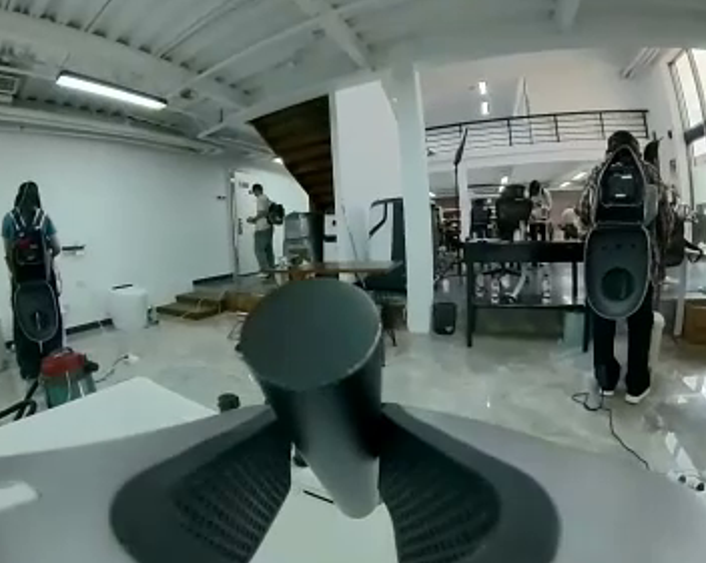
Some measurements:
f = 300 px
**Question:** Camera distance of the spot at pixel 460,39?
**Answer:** 91.9 in.

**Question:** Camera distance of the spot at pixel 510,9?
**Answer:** 74.8 in.

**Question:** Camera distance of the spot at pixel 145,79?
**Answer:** 102.0 in.

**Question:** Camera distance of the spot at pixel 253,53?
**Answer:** 100.6 in.

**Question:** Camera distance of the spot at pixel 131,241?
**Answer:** 150.0 in.

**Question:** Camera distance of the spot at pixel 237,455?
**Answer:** 3.0 in.

